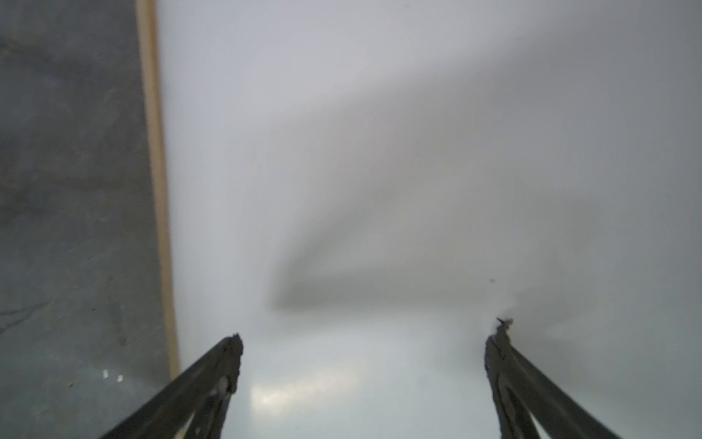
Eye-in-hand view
Range to pixel (148, 334)? [cm] Roughly is fine. Digits only.
Answer:
23
At what distance from the camera does pixel (102, 308) appear? [cm] Roughly is fine. Digits only.
Answer:
26
What is the distance between the camera and pixel (578, 289)? [cm] Roughly is fine. Digits only.
Answer:
10
Checking: how far is pixel (526, 220) from my camera right now? [cm] Roughly is fine. Digits only.
Answer:
11
